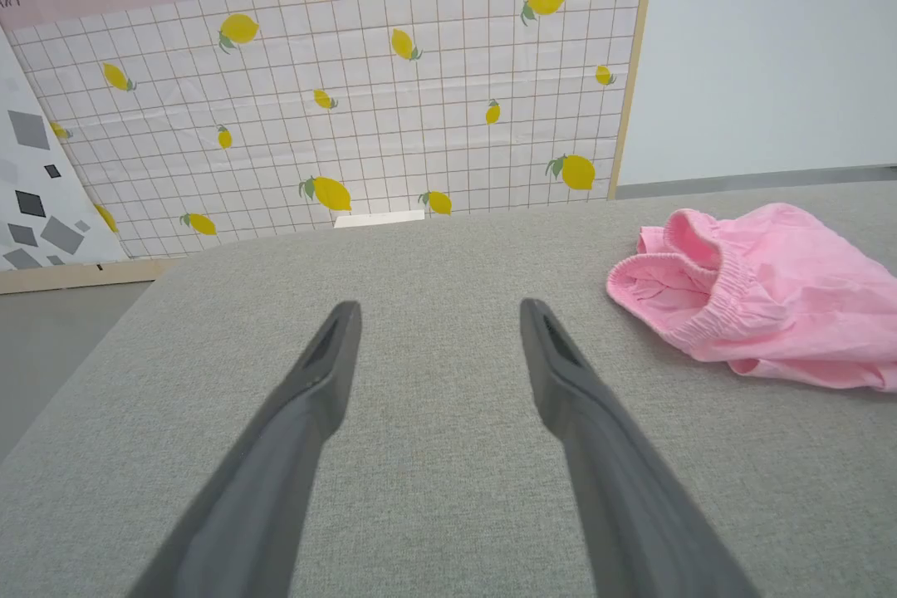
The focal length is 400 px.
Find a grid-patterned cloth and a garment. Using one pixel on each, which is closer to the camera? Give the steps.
Grid-patterned cloth: pixel (404, 142), depth ~ 90.5 cm
Garment: pixel (755, 289), depth ~ 23.5 cm
Depths: 23.5 < 90.5
Closer to the camera: garment
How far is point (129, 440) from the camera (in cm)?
26.3
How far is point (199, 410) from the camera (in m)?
0.27
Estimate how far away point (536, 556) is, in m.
0.19
